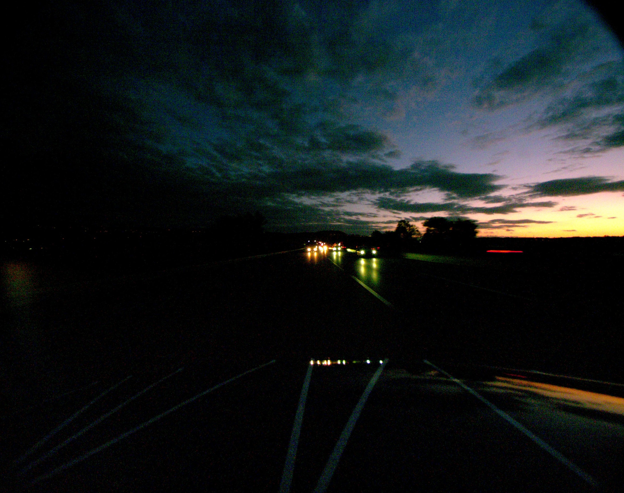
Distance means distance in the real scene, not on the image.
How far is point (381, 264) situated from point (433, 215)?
162 ft

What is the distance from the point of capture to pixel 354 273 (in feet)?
42.0

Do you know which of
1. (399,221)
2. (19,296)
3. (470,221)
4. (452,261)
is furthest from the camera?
(399,221)

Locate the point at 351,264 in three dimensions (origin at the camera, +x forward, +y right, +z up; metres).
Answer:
(19.06, 3.35, -1.34)

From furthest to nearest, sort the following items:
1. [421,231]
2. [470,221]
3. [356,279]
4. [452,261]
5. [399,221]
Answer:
[399,221]
[421,231]
[470,221]
[452,261]
[356,279]

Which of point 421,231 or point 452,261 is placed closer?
point 452,261

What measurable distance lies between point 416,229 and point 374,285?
2829 inches

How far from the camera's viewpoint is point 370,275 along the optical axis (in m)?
11.9

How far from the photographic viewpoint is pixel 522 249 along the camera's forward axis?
19.9 m

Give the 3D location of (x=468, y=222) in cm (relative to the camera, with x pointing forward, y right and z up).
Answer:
(4676, 3321, 573)

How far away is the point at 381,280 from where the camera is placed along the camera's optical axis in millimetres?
10199

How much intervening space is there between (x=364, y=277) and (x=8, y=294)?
37.3 feet

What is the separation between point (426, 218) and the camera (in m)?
59.6

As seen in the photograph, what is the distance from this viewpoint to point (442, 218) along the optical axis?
56681 mm

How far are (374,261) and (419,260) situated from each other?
13.3ft

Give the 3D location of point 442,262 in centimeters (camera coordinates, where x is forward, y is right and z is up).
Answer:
(1685, 990, -108)

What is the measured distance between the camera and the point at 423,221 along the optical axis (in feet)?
198

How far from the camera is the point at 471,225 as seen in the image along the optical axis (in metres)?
46.0

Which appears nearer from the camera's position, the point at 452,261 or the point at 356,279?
the point at 356,279

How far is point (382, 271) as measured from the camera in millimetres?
13581

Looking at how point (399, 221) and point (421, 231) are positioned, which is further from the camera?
point (399, 221)

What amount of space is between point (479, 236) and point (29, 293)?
59.1m

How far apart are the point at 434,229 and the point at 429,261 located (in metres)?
45.3
